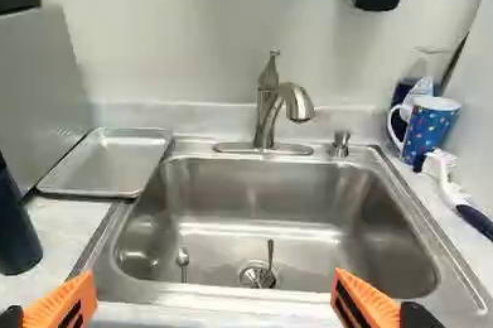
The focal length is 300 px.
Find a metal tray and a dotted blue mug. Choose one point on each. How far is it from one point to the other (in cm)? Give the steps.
Metal tray: at (111, 165), depth ~ 74.3 cm
Dotted blue mug: at (433, 115), depth ~ 65.2 cm
Offset in the image plane ~ 73.8 cm
Depth offset = 74.3 - 65.2 = 9.1 cm
Straight-line distance = sqrt(offset in the image plane**2 + depth offset**2) = sqrt(73.8**2 + 9.1**2) = 74.4 cm
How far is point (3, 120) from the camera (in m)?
0.529
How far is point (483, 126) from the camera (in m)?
0.589
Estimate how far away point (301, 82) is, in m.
0.801
